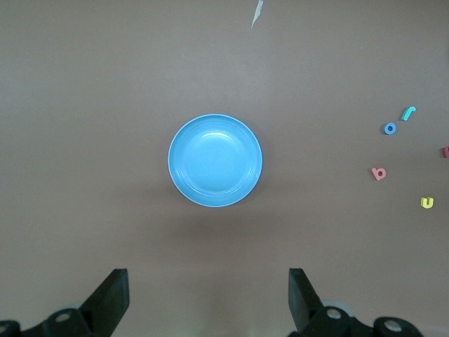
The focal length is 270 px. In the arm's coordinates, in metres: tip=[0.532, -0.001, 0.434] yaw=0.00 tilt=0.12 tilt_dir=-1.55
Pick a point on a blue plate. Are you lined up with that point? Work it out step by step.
Blue plate: pixel (214, 152)
Spot straight below the gripper: (221, 159)
Gap right in the image ≈ -0.015 m
Gap up in the image ≈ 0.014 m
Image right, in the arm's axes = (cos(yaw), sin(yaw)) = (cos(0.00), sin(0.00)) = (1.000, 0.000)
Image up, in the arm's axes = (-sin(yaw), cos(yaw)) = (0.000, 1.000)
Move = gap right × image right + gap up × image up = -0.015 × (1.000, 0.000) + 0.014 × (0.000, 1.000) = (-0.015, 0.014) m
New position = tip + move = (0.532, -0.001) + (-0.015, 0.014) = (0.517, 0.013) m
Distance to move = √((-0.015)² + 0.014²) = 0.021 m
Lined up (within 0.02 m)? 0.021 ≥ 0.02, so no
